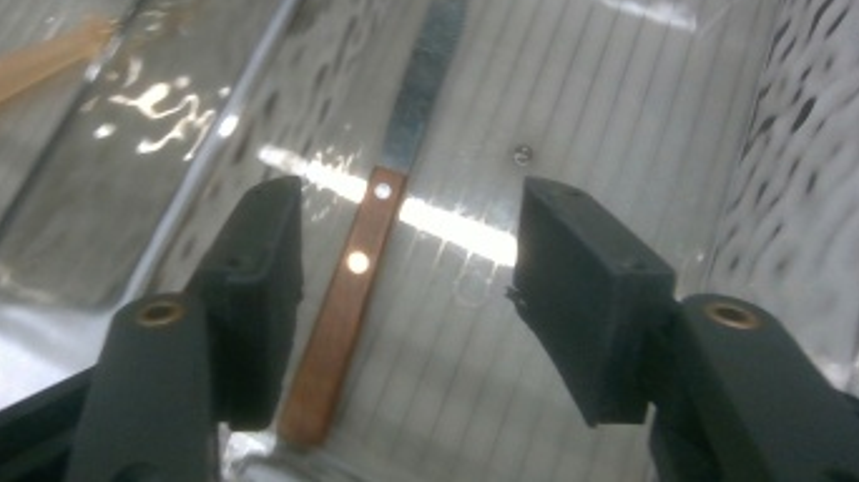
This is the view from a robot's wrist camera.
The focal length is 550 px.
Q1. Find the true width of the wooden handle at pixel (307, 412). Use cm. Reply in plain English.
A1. The wooden handle at pixel (307, 412) is roughly 1.5 centimetres across.

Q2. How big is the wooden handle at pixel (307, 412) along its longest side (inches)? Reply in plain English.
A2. Measured along its longest side, the wooden handle at pixel (307, 412) is about 4.0 inches.

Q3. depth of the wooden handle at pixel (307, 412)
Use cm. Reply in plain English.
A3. The wooden handle at pixel (307, 412) has a depth from the camera of 18.8 centimetres.

